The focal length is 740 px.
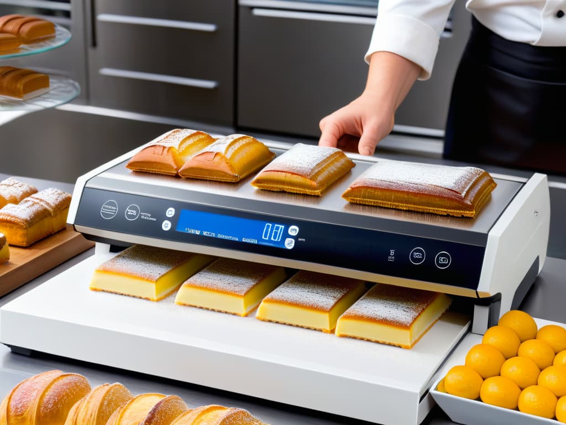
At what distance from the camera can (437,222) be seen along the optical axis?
86 centimetres

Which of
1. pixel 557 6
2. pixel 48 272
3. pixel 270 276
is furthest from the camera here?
pixel 557 6

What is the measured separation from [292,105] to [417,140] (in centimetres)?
58

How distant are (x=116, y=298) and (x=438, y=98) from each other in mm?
2304

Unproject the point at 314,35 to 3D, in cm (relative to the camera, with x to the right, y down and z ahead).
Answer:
(13, -75, 314)

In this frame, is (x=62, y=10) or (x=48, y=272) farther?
(x=62, y=10)

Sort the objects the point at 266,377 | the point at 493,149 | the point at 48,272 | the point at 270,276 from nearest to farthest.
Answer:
the point at 266,377, the point at 270,276, the point at 48,272, the point at 493,149

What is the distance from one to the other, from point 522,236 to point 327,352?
303 millimetres

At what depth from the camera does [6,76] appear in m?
1.45

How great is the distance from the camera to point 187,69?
341 centimetres

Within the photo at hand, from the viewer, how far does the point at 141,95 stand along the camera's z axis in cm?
356

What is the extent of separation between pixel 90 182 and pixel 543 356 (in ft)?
1.99

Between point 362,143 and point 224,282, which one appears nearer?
point 224,282

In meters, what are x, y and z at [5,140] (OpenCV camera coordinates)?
(-1.36, -0.35, 3.65)

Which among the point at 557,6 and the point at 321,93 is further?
the point at 321,93

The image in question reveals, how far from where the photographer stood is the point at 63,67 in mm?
3682

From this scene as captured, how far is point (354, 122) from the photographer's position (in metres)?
1.39

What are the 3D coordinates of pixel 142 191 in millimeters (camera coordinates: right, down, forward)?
(-182, -27, 966)

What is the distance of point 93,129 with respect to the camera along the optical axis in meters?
3.69

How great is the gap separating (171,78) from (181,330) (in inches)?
108

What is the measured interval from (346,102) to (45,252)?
2.19 m

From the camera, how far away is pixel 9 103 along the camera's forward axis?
4.49 ft

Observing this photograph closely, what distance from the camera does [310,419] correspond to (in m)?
0.81
